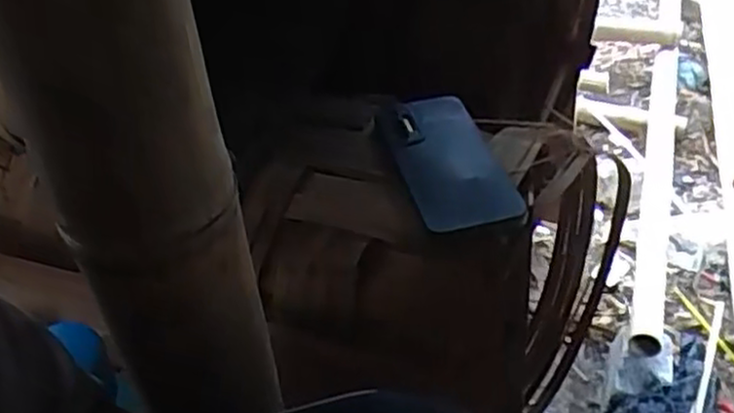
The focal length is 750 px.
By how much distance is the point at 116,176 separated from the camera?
0.308 metres

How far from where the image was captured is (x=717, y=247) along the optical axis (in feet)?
6.704

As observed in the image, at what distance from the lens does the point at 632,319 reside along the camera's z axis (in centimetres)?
181.8

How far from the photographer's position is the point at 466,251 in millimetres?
542

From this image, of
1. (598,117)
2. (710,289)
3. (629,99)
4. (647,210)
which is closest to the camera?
(710,289)

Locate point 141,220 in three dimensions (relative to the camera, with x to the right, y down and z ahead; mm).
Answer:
(-97, 6, 322)

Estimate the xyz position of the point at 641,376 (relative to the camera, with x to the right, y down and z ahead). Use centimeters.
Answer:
(55.8, 34.6, 152.0)

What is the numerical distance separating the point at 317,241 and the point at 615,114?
2230mm

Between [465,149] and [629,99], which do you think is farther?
[629,99]

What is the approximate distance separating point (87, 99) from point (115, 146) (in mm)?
22

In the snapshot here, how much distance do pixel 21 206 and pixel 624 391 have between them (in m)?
1.272

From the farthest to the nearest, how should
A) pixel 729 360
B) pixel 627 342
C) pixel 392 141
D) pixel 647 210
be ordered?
pixel 647 210
pixel 729 360
pixel 627 342
pixel 392 141

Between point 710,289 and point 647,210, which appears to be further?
point 647,210

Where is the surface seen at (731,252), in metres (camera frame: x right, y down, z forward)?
(0.986, 0.125, 2.018)

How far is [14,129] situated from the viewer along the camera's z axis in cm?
47.8

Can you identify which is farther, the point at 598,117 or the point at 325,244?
the point at 598,117

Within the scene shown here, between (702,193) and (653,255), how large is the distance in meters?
0.385

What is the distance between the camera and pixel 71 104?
0.288 metres

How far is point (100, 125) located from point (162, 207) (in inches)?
1.83

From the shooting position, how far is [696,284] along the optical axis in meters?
1.934

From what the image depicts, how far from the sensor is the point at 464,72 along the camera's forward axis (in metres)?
1.037

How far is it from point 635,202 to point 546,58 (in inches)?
51.31

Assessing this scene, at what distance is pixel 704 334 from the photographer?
5.742ft
